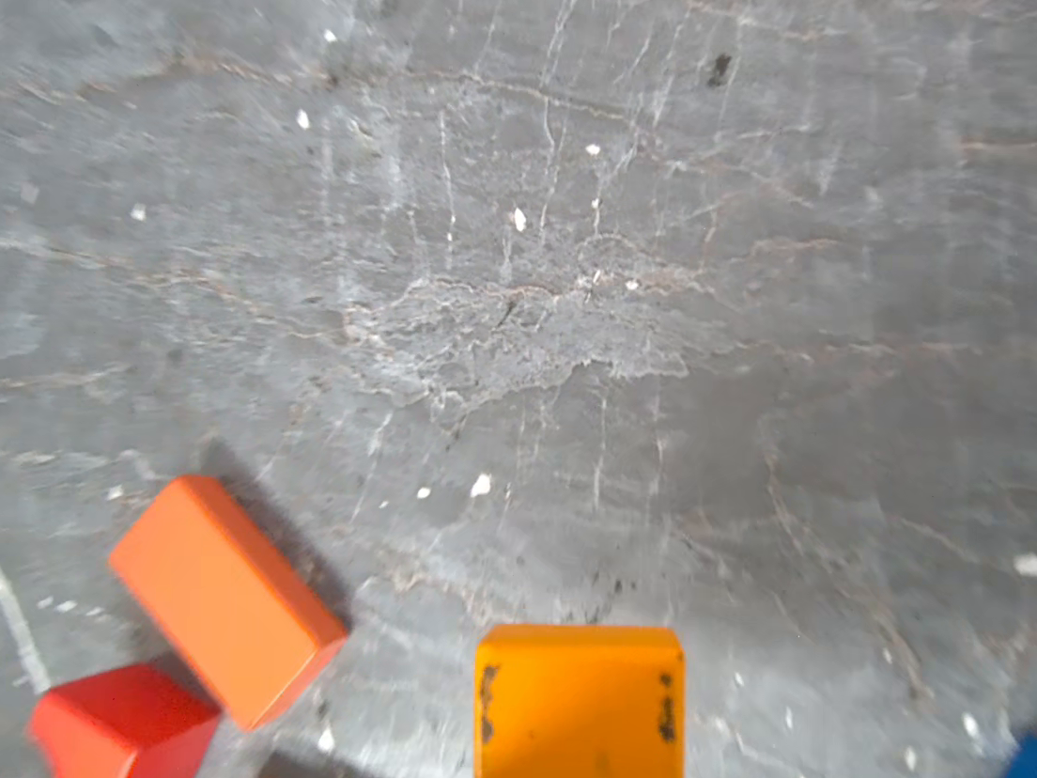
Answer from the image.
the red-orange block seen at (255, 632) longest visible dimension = 6 cm
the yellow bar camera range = 9 cm
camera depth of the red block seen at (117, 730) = 15 cm
